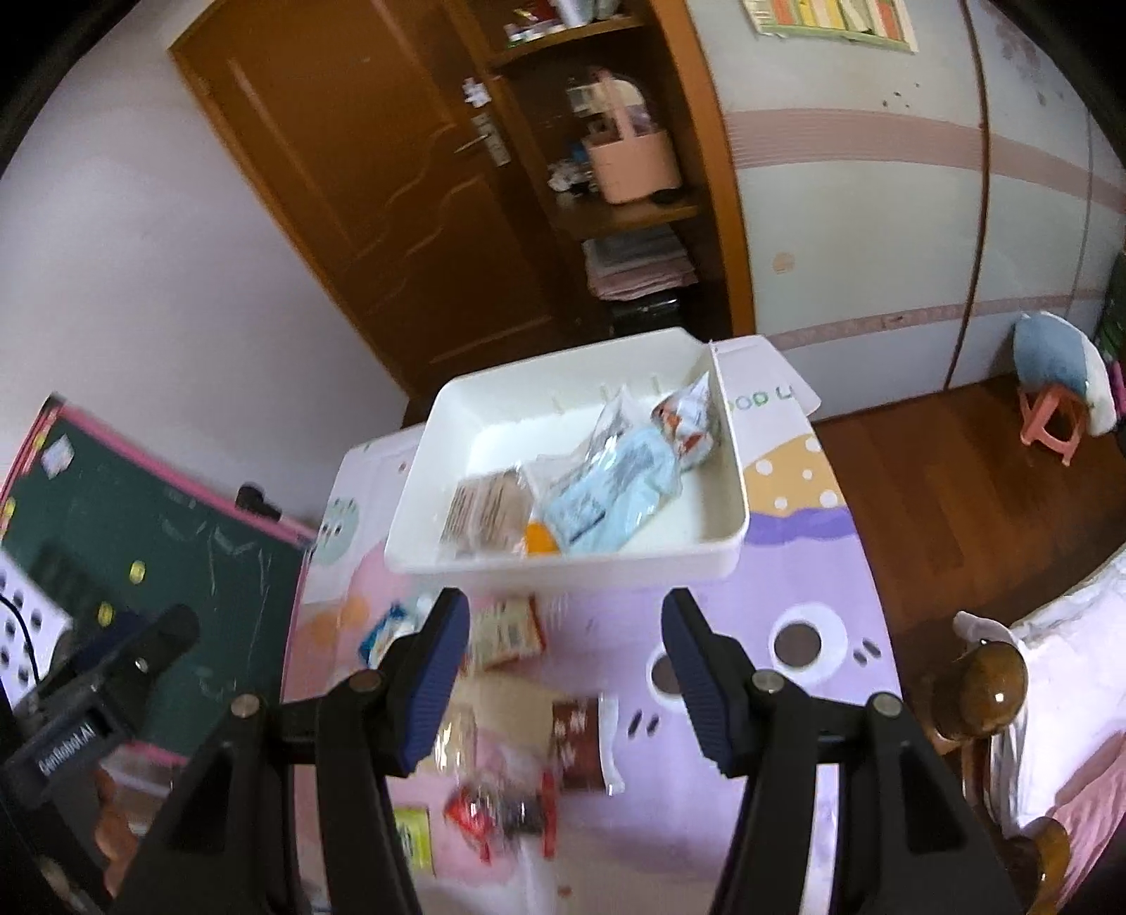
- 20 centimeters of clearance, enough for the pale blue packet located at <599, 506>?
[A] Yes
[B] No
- A
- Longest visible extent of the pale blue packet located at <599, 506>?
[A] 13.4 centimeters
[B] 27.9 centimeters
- A
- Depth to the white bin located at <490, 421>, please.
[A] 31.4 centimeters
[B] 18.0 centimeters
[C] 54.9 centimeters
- C
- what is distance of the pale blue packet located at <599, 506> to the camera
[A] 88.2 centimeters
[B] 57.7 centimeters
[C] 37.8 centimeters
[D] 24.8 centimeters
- C
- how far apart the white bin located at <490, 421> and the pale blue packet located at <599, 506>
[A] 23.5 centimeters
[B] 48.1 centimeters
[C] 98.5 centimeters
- A
